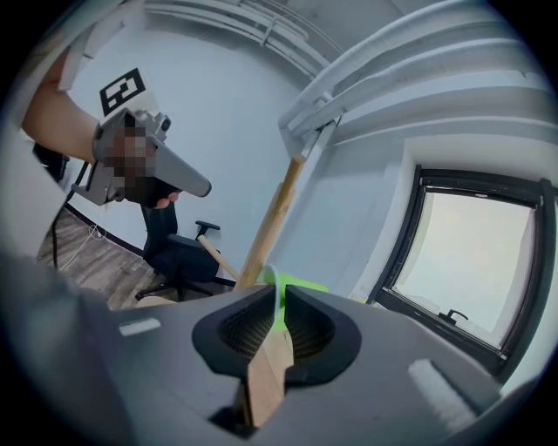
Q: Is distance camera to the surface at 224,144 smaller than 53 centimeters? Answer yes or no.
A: No
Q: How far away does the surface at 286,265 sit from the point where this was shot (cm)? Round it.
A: Somewhere near 106 centimeters.
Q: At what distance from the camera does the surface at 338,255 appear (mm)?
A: 699 millimeters or so.
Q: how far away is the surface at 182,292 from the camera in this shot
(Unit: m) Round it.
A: I'd say 0.88 meters.
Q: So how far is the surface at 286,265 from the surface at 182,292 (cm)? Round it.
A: It's about 93 centimeters.
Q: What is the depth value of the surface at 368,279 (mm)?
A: It's roughly 574 millimeters from the lens.
